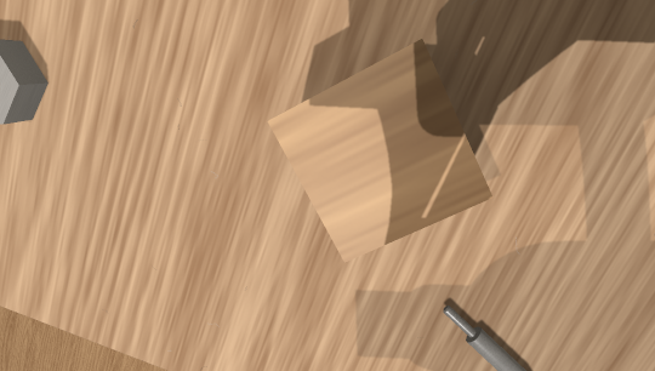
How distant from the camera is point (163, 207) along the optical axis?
0.223 meters

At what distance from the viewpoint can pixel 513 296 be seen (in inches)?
8.24

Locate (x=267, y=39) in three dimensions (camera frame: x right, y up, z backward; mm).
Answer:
(-23, 57, -199)

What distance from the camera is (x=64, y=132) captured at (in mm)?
221

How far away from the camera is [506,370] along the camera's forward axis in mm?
209

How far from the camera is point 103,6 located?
0.205 metres

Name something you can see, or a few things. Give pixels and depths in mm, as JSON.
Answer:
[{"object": "block", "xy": [382, 153], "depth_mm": 151}, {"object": "plug", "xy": [493, 353], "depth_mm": 208}]

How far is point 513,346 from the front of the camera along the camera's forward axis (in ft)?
0.705

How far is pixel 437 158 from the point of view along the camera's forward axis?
0.487 feet

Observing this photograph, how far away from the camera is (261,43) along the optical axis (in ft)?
0.654

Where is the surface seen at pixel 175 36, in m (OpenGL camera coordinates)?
(-0.060, 0.059, -0.204)
